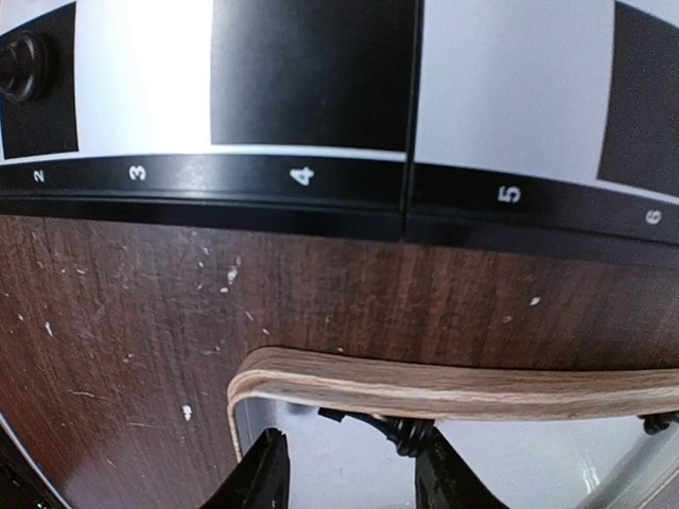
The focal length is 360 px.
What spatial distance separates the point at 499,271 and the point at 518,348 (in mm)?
23

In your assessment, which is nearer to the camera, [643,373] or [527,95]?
[527,95]

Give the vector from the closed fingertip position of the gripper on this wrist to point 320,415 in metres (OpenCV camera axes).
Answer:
(-0.008, -0.009, 0.002)

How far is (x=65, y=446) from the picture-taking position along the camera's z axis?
0.15 m

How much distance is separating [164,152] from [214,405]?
0.08 m

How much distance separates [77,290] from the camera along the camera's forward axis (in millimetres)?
93

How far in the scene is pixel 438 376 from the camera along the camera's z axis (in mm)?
83

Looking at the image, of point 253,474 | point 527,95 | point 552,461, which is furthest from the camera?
point 552,461

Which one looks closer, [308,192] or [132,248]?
[308,192]

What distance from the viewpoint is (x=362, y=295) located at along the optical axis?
0.08 m

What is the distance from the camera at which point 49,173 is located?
2.37 inches

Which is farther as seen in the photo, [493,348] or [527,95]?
[493,348]

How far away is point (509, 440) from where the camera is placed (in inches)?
3.75

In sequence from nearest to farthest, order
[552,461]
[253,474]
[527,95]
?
[527,95] < [253,474] < [552,461]

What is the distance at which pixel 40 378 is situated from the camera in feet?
0.39

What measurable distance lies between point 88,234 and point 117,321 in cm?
2.9

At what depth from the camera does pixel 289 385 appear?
80mm

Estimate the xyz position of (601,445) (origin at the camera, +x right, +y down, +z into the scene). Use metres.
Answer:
(0.094, 0.071, 0.096)

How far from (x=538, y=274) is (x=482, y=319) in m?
0.02

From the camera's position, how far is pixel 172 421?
11.1cm

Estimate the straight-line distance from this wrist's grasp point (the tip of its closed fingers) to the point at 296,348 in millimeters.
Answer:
33

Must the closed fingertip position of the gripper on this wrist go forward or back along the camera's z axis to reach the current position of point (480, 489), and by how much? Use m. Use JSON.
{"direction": "back", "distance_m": 0.033}

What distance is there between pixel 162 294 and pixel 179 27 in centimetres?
6.7

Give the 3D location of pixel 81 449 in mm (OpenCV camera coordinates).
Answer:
(-146, 109, 142)

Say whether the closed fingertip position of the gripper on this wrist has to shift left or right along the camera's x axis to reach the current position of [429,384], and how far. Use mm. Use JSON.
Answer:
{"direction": "right", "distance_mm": 18}

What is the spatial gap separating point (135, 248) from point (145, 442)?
9.5cm

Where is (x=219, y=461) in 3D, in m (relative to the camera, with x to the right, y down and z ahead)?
(-0.049, 0.082, 0.118)
